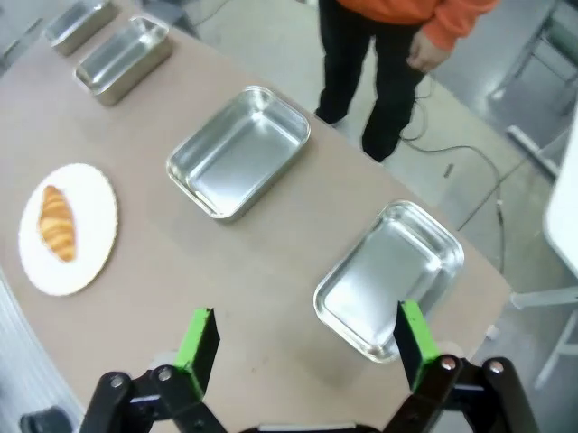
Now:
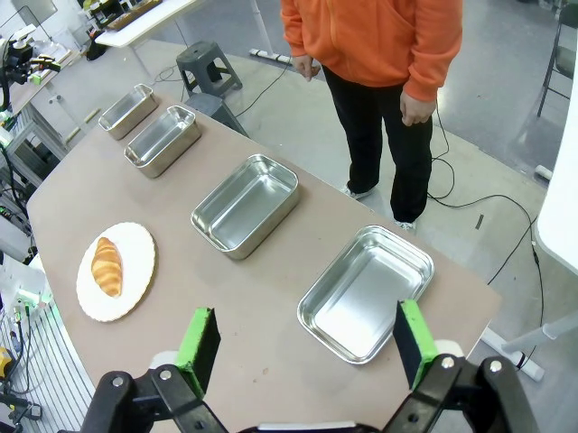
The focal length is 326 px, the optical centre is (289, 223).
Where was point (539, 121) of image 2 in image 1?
[517, 82]
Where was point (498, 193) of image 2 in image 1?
[469, 145]
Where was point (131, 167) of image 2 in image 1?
[81, 91]
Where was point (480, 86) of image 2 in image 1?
hidden
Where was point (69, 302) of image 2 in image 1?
[14, 268]
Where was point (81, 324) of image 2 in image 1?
[30, 295]
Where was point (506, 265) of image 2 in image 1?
[469, 219]
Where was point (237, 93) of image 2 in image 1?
[195, 2]
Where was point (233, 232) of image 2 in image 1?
[219, 184]
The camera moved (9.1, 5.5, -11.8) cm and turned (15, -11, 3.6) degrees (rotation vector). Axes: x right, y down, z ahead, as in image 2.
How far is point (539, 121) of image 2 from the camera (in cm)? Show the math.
Match in image 1: (517, 82)
Lens distortion: too large to triangulate
Depth by eye ~ 156.4 cm
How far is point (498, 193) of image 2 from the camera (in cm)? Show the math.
Match in image 1: (469, 145)
Lens distortion: too large to triangulate
Depth by eye ~ 142.4 cm
